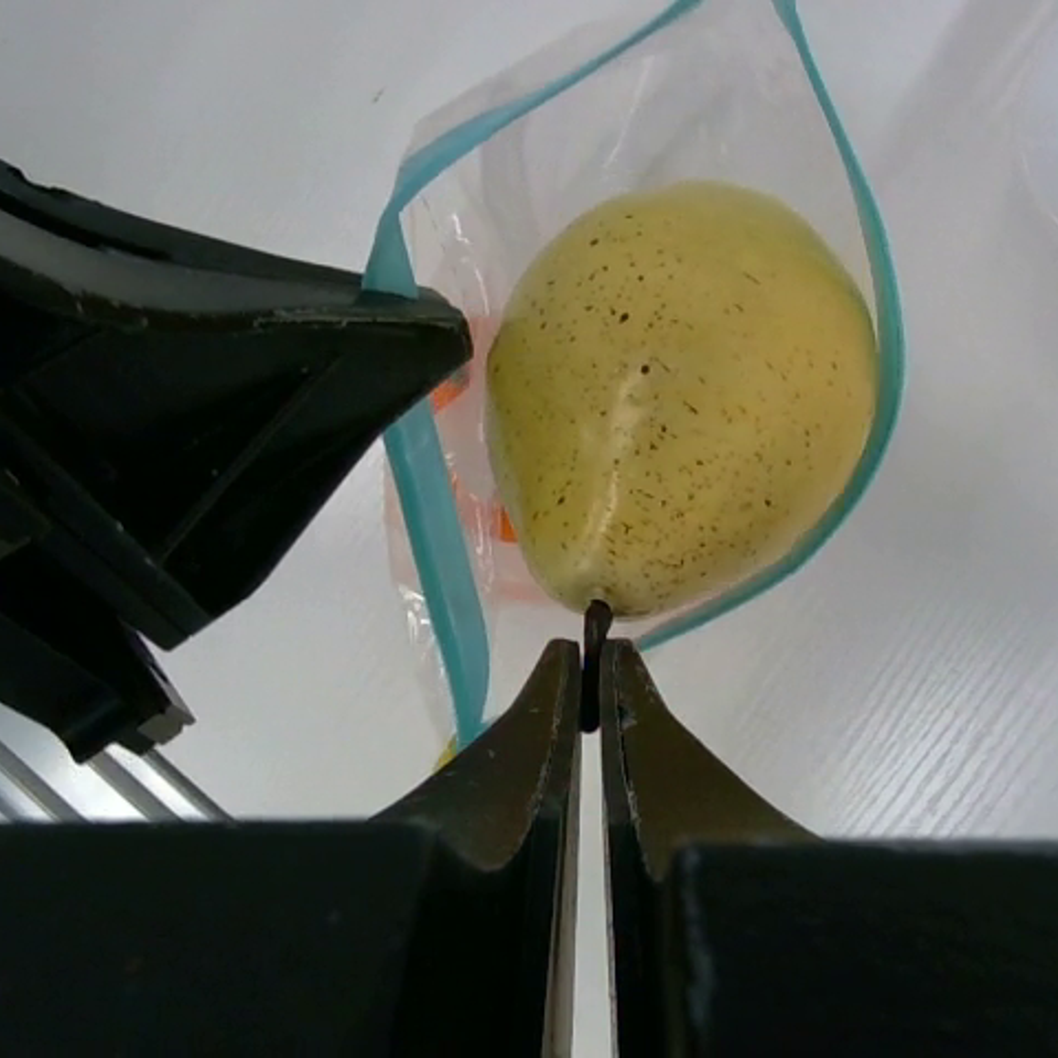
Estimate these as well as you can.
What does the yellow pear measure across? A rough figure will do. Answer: around 7 centimetres
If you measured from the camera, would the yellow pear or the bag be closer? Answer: the yellow pear
